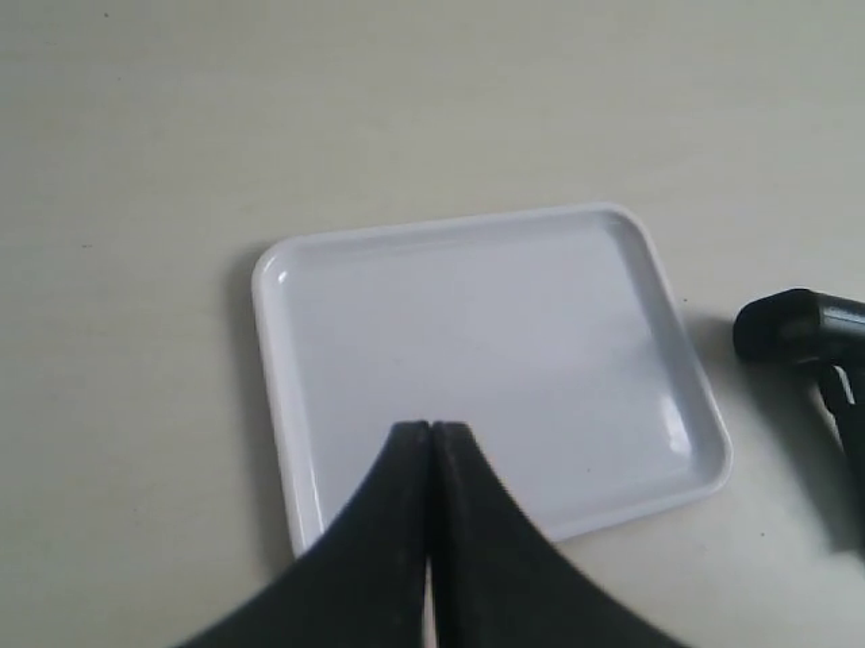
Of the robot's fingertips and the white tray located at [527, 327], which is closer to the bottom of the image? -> The robot's fingertips.
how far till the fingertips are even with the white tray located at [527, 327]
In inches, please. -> About 10.7 in.
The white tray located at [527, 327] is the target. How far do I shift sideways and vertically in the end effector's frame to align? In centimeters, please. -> 5.8 cm to the right, 9.0 cm down.
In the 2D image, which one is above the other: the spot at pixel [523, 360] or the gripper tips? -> The spot at pixel [523, 360].
